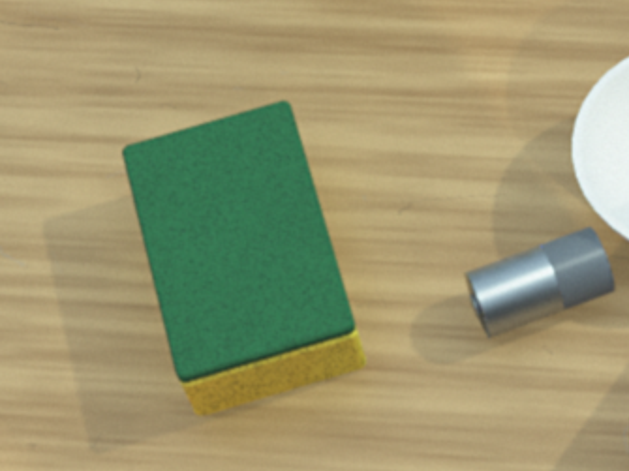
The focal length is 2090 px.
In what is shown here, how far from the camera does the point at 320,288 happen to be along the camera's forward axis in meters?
0.752

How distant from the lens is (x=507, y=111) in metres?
0.819

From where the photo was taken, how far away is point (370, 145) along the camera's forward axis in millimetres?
820

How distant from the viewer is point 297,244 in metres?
0.762

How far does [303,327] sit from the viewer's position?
74.5 cm

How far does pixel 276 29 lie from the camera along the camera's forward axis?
2.799ft

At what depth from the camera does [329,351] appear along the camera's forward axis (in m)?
0.754
